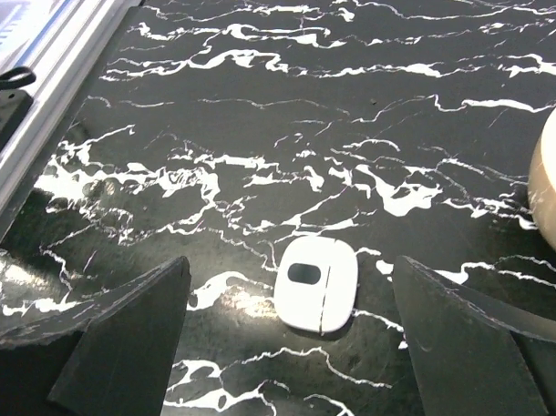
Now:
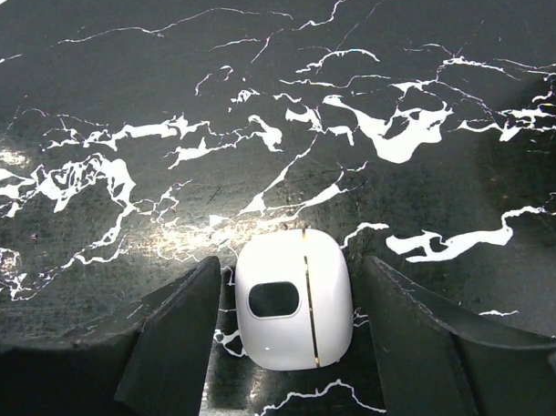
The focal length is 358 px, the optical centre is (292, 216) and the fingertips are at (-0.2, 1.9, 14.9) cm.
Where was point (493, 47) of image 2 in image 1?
[479, 157]
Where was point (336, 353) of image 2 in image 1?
[334, 324]
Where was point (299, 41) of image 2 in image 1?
[349, 128]
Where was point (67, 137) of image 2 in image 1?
[186, 154]
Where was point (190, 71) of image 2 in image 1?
[275, 132]
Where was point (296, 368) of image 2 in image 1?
[301, 326]
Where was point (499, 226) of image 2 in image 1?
[459, 271]
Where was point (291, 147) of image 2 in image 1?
[327, 190]
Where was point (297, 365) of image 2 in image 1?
[305, 322]
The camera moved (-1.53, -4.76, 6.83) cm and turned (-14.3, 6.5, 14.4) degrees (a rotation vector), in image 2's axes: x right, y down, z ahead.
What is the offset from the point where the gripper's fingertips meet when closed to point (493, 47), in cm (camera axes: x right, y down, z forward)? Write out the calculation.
In image 1: (479, 157)
Lens distortion: small
With the camera's turn undone = (479, 157) rotated by (14.3, -6.5, -14.4) degrees = (412, 23)
Disparity in x = 412 - 493 = -81 px
Pixels from centre = 412 - 292 = 120 px
Depth = (focal length · move right - pixels from centre · move ahead) / disparity = (358 · (-1.53) - 120 · 6.83) / (-81) = (-547.74 - 819.6) / (-81) = -1367.34 / (-81) = 16.9 cm
Right of the camera ≈ 9.6 cm
Down from the camera ≈ -8.1 cm
From the fingertips = (right, down, depth) - fingertips = (9.6, -8.1, 16.9) - (-0.2, 1.9, 14.9) = (9.8, -10.0, 2.0) cm
Would closing now pinch that exact spot? no
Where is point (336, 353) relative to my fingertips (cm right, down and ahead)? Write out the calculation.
In image 1: (334, 324)
Lens distortion: small
With the camera's turn undone = (334, 324) rotated by (14.3, -6.5, -14.4) degrees = (306, 224)
Disparity in y = 224 - 353 = -129 px
Pixels from centre = 224 - 216 = 8 px
Depth = (focal length · move down - pixels from centre · move ahead) / disparity = (358 · (-4.76) - 8 · 6.83) / (-129) = (-1704.08 - 54.64) / (-129) = -1758.72 / (-129) = 13.6 cm
Right of the camera = (x - centre x) · depth / focal length = (336 - 292) · 13.6 / 358 = 1.7 cm
Down from the camera = (y - centre y) · depth / focal length = (353 - 216) · 13.6 / 358 = 5.2 cm
From the fingertips = (right, down, depth) - fingertips = (1.7, 5.2, 13.6) - (-0.2, 1.9, 14.9) = (1.9, 3.3, -1.3) cm
Would closing now pinch that exact spot? maybe
